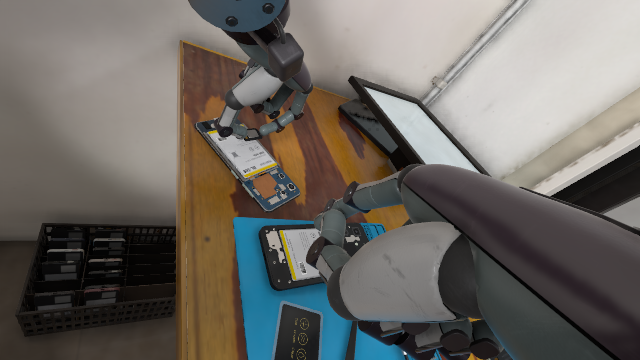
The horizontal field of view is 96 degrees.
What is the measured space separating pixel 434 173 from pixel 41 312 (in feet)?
2.919

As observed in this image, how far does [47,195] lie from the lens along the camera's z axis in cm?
72.1

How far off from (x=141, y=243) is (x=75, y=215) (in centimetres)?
19.3

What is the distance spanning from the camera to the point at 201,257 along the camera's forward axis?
0.291m

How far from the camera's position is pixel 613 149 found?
479 millimetres

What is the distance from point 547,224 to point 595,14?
2.367ft

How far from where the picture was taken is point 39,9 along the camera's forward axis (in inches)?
16.92

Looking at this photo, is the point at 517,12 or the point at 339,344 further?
the point at 517,12

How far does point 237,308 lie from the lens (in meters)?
0.279

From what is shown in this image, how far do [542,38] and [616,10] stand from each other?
10.8 centimetres

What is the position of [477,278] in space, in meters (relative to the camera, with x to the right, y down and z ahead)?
(0.037, 0.023, 0.069)

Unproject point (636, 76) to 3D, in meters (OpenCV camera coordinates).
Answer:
(0.520, -0.170, 0.478)

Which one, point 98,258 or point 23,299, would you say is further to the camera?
point 98,258

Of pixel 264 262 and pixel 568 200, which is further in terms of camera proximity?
pixel 568 200

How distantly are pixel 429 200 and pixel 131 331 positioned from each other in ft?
3.363

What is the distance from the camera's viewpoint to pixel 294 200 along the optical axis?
407 mm

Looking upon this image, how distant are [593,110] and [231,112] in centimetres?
61.9

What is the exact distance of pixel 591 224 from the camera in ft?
0.202

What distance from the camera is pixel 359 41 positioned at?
61.4 cm

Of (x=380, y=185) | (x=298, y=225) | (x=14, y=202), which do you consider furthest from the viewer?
(x=14, y=202)

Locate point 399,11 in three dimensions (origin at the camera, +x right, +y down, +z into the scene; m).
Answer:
(0.160, -0.338, 0.584)

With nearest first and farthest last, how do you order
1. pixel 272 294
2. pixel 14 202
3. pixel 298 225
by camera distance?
pixel 272 294 → pixel 298 225 → pixel 14 202

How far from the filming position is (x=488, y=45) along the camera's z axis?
0.686 meters
